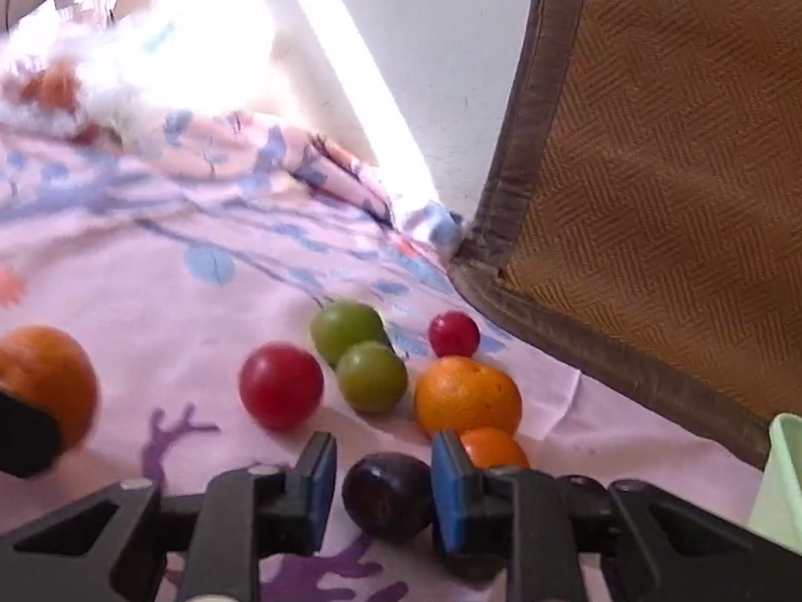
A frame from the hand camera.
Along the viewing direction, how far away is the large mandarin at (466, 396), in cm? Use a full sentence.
The large mandarin at (466, 396) is at a depth of 20.3 cm.

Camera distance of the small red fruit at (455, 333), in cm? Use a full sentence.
From the viewpoint of this photo, the small red fruit at (455, 333) is 27.4 cm away.

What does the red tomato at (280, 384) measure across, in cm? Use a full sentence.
The red tomato at (280, 384) is roughly 2.9 cm across.

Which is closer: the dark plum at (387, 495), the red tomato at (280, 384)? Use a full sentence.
Depth-wise, of the dark plum at (387, 495) and the red tomato at (280, 384), the nearer is the dark plum.

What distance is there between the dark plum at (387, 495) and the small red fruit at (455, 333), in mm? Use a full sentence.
Going straight from the dark plum at (387, 495) to the small red fruit at (455, 333) covers 126 mm.

